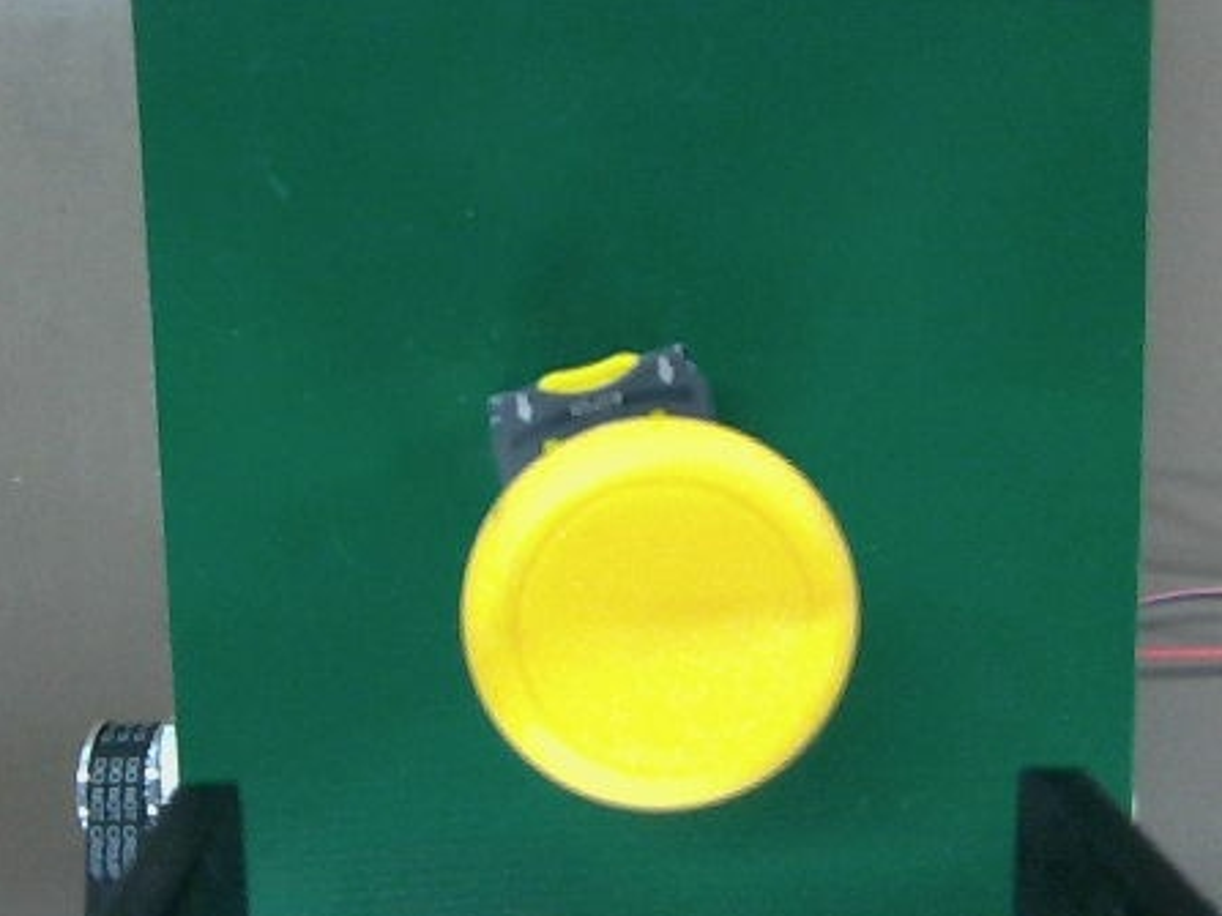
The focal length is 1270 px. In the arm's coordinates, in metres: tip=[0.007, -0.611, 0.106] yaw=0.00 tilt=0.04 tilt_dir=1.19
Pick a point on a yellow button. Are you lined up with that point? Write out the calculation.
Yellow button: at (660, 591)
Spot straight below the gripper: (621, 802)
Error right in the image ≈ 0.005 m
Error up in the image ≈ 0.029 m
Image right, in the arm's axes = (cos(yaw), sin(yaw)) = (cos(0.00), sin(0.00)) = (1.000, 0.000)
Image up, in the arm's axes = (-sin(yaw), cos(yaw)) = (0.000, 1.000)
Move = error right × image right + error up × image up = 0.005 × (1.000, 0.000) + 0.029 × (0.000, 1.000) = (0.005, 0.029) m
Target = tip + move = (0.007, -0.611) + (0.005, 0.029) = (0.012, -0.582) m
Distance to move = √(0.005² + 0.029²) = 0.029 m
Lined up (within 0.02 m)? 0.029 ≥ 0.02, so no
